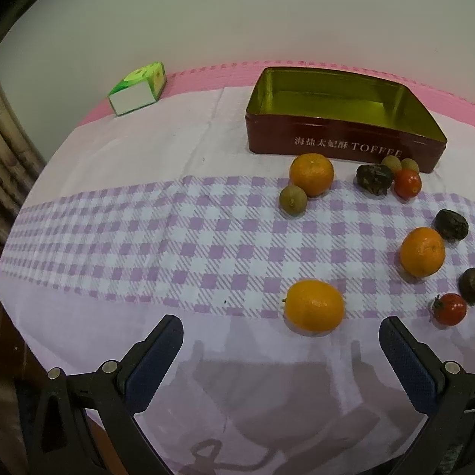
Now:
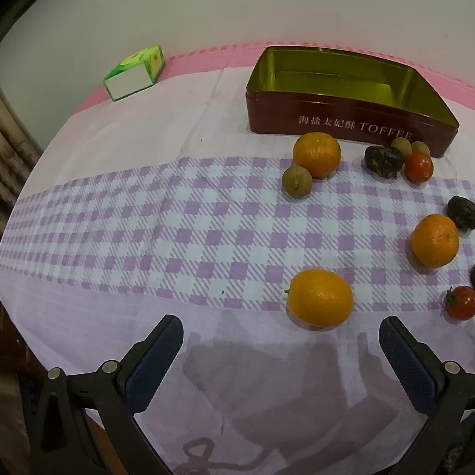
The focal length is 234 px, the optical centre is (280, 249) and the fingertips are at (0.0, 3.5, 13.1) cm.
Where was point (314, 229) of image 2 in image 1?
[309, 243]
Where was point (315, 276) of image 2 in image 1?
[309, 286]
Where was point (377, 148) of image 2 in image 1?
[368, 166]
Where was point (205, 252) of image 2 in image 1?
[209, 265]
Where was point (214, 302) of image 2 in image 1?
[217, 311]
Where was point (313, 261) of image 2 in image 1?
[307, 273]
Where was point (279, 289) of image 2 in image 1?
[277, 298]
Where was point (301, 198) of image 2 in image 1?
[297, 215]
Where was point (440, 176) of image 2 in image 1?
[428, 190]
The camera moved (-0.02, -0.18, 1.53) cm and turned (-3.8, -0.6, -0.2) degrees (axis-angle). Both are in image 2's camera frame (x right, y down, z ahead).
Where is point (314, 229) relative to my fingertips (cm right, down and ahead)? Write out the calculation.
Match in image 1: (309, 243)
Lens distortion: small
With the camera's turn undone = (309, 243) rotated by (3.8, 0.6, 0.2) degrees = (312, 228)
Disparity in x = 312 − 314 = -2 px, too small to triangulate
Depth ≈ 17.6 cm
Right of the camera = (x − centre x) × depth ÷ focal length = (314 − 280) × 17.6 ÷ 234 = 2.6 cm
Down from the camera = (y − centre y) × depth ÷ focal length = (229 − 249) × 17.6 ÷ 234 = -1.5 cm
Offset = (right, down, depth) − fingertips = (2.6, -1.5, 17.6) − (0.0, 3.5, 13.1) = (2.6, -5.0, 4.5) cm
Between the fingers? no
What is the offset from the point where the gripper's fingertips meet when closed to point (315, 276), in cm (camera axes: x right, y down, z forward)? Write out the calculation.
Match in image 1: (309, 286)
Lens distortion: small
With the camera's turn undone = (309, 286) rotated by (3.8, 0.6, 0.2) degrees = (311, 270)
Disparity in y = 270 − 276 = -6 px, too small to triangulate
Depth ≈ 13.4 cm
Right of the camera = (x − centre x) × depth ÷ focal length = (315 − 280) × 13.4 ÷ 234 = 2.0 cm
Down from the camera = (y − centre y) × depth ÷ focal length = (276 − 249) × 13.4 ÷ 234 = 1.5 cm
Offset = (right, down, depth) − fingertips = (2.0, 1.5, 13.4) − (0.0, 3.5, 13.1) = (2.0, -2.0, 0.3) cm
Between the fingers? maybe
